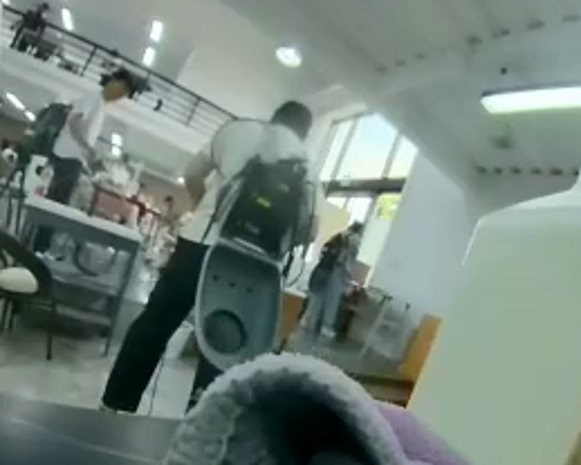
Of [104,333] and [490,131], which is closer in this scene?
[104,333]

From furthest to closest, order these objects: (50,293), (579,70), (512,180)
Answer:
(512,180)
(579,70)
(50,293)

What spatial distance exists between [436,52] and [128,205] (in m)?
3.320

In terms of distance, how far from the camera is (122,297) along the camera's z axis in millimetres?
2129

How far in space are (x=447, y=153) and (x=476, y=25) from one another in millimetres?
1844

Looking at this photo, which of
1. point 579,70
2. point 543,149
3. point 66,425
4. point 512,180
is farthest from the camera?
point 512,180

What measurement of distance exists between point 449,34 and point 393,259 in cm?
306.5

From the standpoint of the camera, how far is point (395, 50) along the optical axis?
2748mm

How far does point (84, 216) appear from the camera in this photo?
6.662 ft

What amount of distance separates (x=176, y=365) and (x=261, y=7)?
2778 millimetres

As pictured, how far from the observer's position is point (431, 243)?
426.7 centimetres

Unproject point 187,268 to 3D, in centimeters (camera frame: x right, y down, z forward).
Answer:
(-42.9, 14.2, 139.5)

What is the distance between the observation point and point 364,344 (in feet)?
12.995

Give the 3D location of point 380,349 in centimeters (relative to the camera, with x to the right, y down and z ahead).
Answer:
(110.8, 144.3, 394.4)

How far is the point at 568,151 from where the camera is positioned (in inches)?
108.30

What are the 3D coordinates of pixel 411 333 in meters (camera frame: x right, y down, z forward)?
(1.519, 1.253, 3.954)

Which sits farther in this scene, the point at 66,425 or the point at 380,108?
the point at 380,108

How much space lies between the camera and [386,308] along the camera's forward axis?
4.008 meters

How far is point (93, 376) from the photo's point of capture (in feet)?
5.430

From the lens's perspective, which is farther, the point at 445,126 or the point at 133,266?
the point at 445,126

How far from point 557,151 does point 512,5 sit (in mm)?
1820

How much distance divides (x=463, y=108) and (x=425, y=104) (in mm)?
401

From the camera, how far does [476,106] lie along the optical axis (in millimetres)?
2940
